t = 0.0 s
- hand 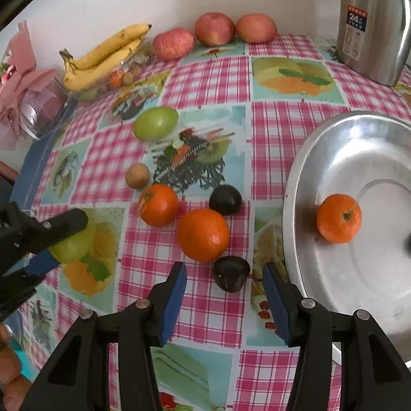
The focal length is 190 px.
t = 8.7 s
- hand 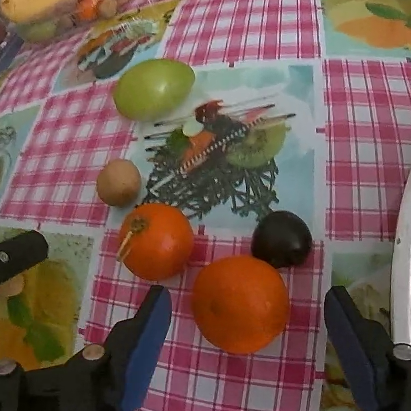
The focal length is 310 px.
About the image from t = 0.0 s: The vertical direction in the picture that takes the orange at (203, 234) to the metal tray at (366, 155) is up.
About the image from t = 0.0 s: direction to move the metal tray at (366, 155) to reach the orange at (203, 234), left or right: left
